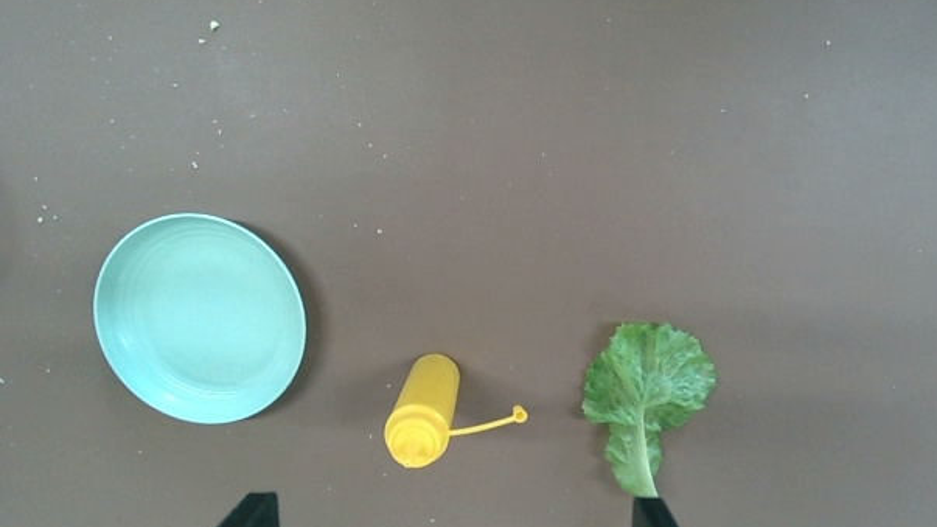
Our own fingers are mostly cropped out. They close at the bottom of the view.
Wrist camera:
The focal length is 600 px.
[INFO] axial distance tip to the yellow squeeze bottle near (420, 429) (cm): 26
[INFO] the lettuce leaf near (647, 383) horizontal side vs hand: right
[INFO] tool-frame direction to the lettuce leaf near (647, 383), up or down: down
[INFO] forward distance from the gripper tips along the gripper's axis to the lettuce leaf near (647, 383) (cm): 39
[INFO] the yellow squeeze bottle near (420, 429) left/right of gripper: left
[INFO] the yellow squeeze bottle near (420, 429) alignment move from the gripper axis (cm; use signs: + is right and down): [-4, 7]
